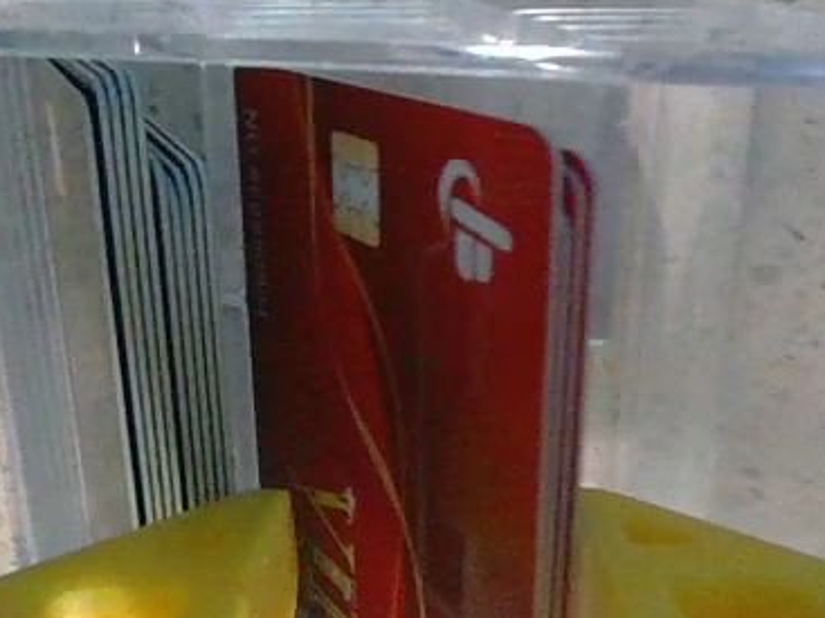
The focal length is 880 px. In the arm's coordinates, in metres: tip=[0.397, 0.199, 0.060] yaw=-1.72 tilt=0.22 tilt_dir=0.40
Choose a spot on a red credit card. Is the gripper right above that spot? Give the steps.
Red credit card: at (408, 223)
Where the gripper would land: (420, 531)
Gap right in the image ≈ 0.000 m
Gap up in the image ≈ 0.035 m
Image right, in the arm's axes = (cos(yaw), sin(yaw)) = (cos(-1.72), sin(-1.72)) = (-0.149, -0.989)
Image up, in the arm's axes = (-sin(yaw), cos(yaw)) = (0.989, -0.149)
Move = gap right * image right + gap up * image up = 0.000 * (-0.149, -0.989) + 0.035 * (0.989, -0.149) = (0.035, -0.005) m
Goal = tip + move = (0.397, 0.199) + (0.035, -0.005) = (0.432, 0.194) m
Distance to move = sqrt(0.035^2 + (-0.005)^2) = 0.035 m
Lined up (within 0.02 m)? 0.035 >= 0.02, so no
